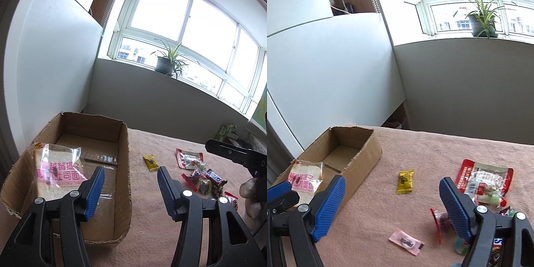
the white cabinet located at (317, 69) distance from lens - 38 cm
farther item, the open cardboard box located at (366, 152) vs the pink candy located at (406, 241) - the open cardboard box
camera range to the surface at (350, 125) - 53 cm
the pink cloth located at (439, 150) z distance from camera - 31 cm
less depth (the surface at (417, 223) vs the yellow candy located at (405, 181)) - the surface at (417, 223)
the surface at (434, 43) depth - 60 cm
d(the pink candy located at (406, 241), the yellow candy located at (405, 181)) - 11 cm
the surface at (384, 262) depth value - 15 cm
